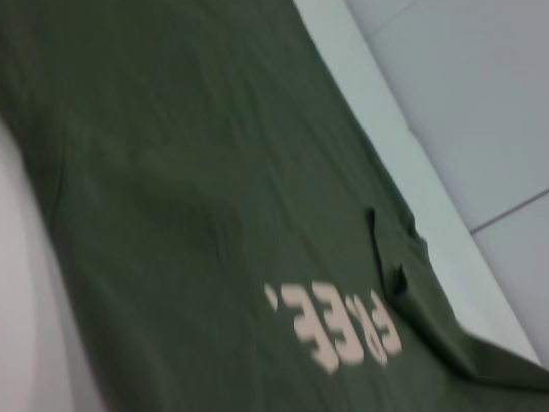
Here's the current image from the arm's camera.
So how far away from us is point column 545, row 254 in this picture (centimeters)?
88.3 centimeters.
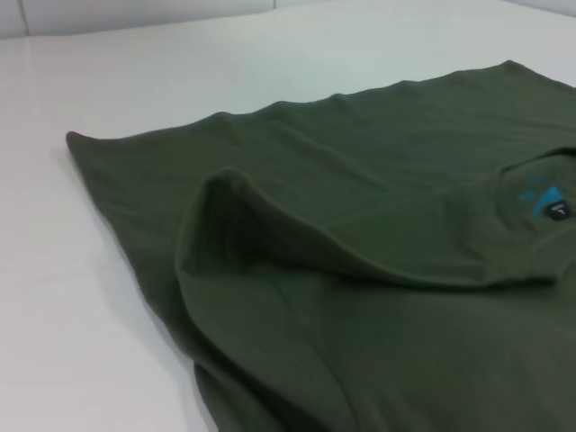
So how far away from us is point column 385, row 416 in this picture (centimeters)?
23.2 centimeters.
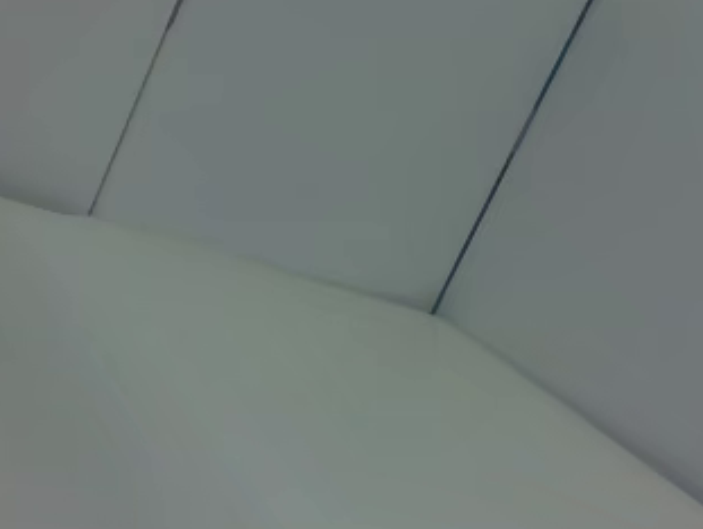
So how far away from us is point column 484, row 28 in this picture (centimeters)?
117.5 centimeters.
